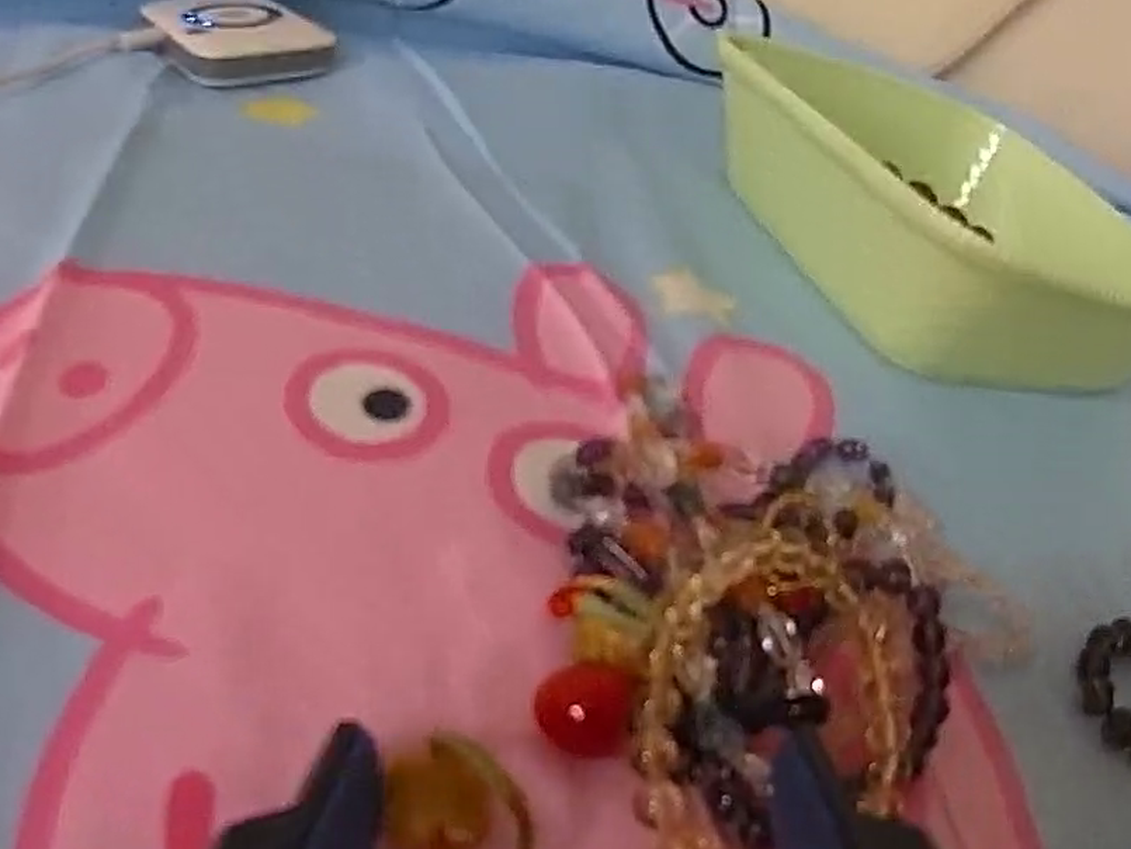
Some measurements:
To grasp the red bead, the gripper must open about 16 mm.
Between the red bead and the green tray, the greater distance from the camera belongs to the green tray.
The depth of the pig-print cloth is 129 mm.
The distance from the pig-print cloth seen at x=136, y=638 to the yellow-green ornament seen at x=453, y=813 is 59 mm.
The red bead seen at x=582, y=710 and the green tray seen at x=912, y=257 are 161 mm apart.
